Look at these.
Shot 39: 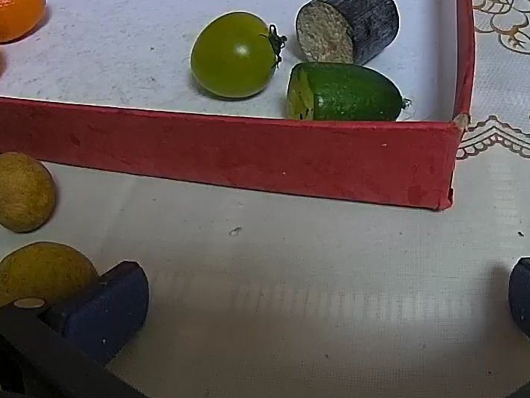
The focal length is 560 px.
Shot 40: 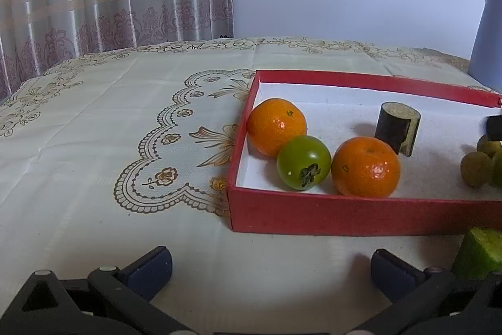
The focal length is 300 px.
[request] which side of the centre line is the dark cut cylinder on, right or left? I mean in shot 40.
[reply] right
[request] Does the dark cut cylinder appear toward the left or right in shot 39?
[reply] right
